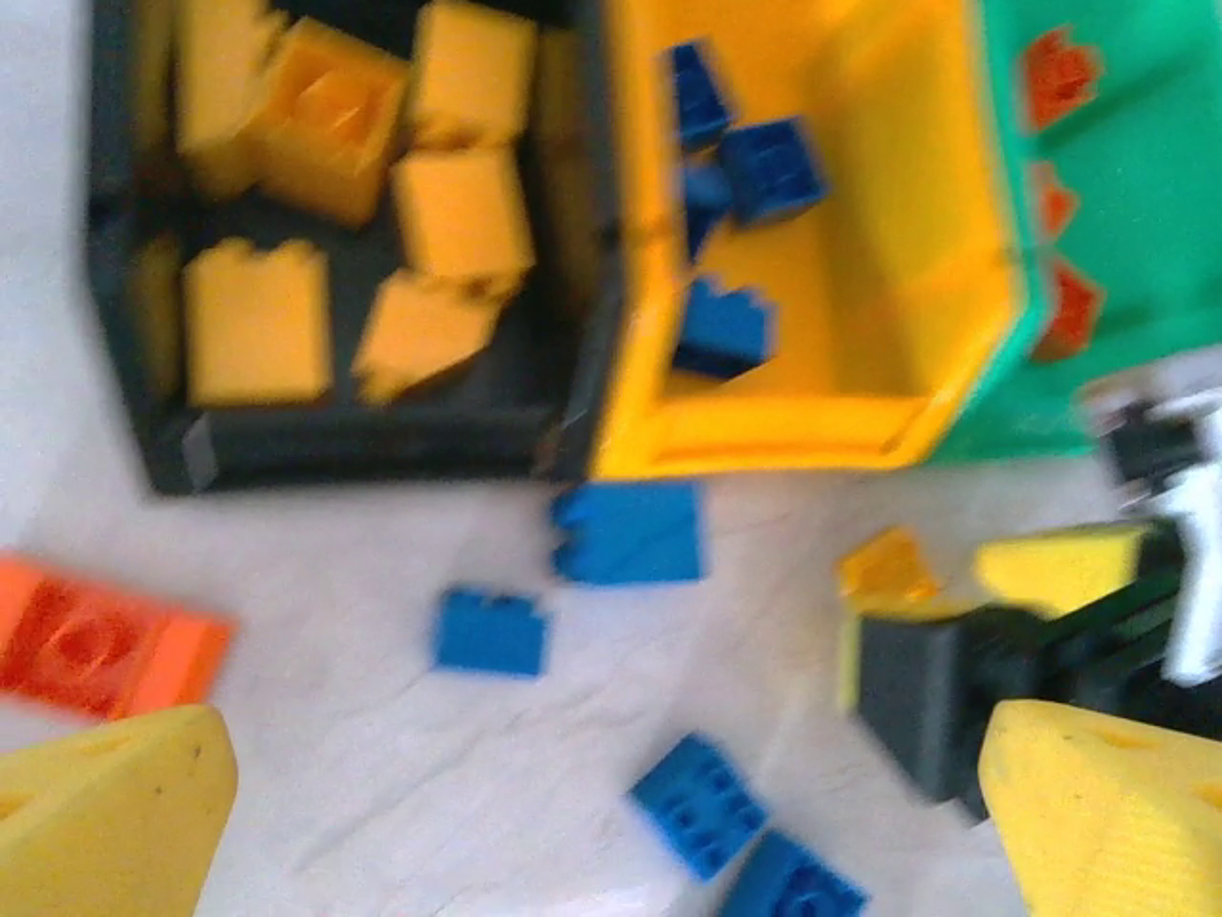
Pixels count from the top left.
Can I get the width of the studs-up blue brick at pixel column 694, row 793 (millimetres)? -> Best guess: 36 millimetres.
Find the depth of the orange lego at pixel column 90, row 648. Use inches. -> I'd say 7.5 inches.
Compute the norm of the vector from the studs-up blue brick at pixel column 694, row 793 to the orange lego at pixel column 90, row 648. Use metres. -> Around 0.176 metres, point to point.
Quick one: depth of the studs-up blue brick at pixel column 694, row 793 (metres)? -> Close to 0.235 metres.
